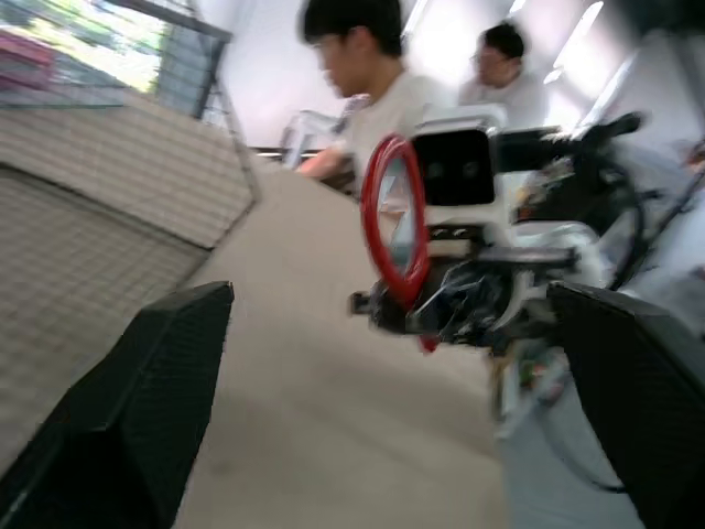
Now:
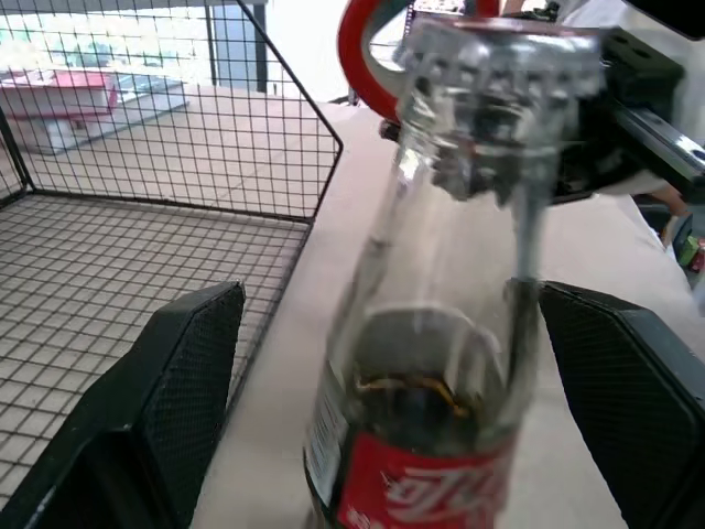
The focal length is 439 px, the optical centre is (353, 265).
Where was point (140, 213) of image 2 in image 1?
[43, 193]
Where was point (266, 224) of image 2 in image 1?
[167, 241]
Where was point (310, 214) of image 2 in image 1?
[210, 244]
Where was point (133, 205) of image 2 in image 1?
[38, 183]
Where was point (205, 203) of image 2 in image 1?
[113, 205]
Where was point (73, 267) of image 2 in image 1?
out of view
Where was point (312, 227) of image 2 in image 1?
[211, 256]
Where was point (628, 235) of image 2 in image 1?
hidden
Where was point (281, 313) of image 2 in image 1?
hidden
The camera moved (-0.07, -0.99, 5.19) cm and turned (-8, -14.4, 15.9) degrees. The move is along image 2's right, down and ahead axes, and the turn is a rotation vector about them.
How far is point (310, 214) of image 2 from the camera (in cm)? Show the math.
In image 1: (210, 244)
Lens distortion: small
Without the rotation = (210, 244) rotated by (8, 14.4, -15.9) degrees = (314, 209)
Parallax in y = 209 - 214 = -5 px, too small to triangulate
Depth: about 38.9 cm
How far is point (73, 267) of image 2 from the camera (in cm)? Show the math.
In image 1: out of view, so can't triangulate
Depth: about 30.2 cm
